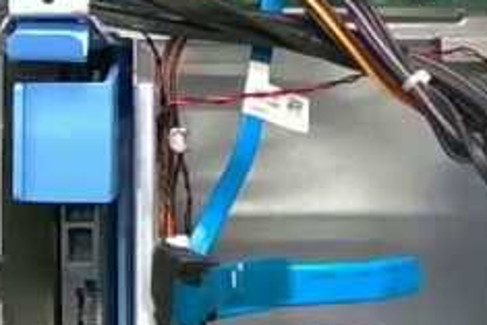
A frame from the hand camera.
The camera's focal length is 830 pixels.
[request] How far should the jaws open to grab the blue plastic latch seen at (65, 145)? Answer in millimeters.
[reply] 22
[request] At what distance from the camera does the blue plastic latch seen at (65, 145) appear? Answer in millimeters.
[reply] 181
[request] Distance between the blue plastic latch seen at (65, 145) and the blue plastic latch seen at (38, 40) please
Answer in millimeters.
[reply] 24
